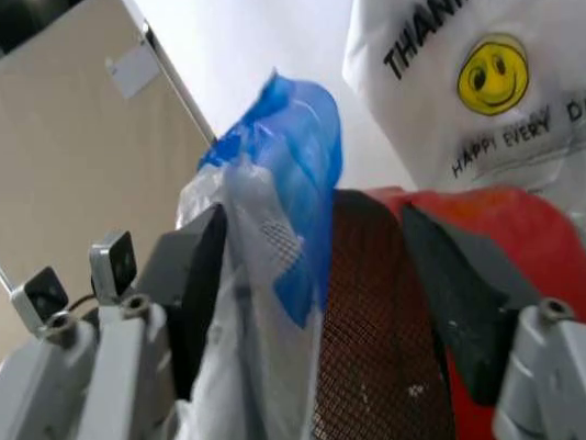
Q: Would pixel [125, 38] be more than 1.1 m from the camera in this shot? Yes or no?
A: Yes
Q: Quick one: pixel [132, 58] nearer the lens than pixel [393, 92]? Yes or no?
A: No
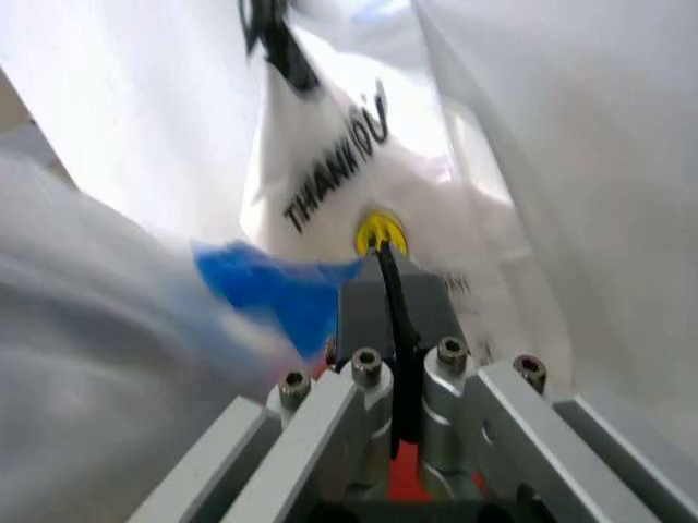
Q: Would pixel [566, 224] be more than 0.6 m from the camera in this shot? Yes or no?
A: No
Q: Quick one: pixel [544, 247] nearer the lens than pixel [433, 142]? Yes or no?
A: No
